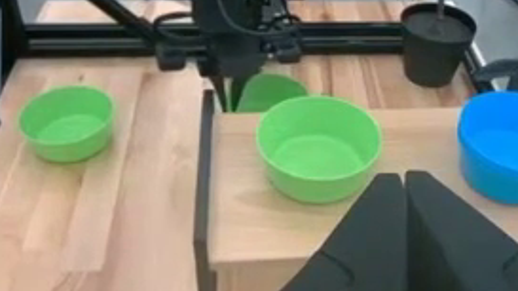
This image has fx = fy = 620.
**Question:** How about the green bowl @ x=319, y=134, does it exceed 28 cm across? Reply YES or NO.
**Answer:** NO

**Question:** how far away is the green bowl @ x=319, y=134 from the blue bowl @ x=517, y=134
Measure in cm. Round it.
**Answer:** about 20 cm

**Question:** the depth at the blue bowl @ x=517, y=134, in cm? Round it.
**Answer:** about 63 cm

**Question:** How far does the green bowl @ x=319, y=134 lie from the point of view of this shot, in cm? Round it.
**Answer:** about 63 cm

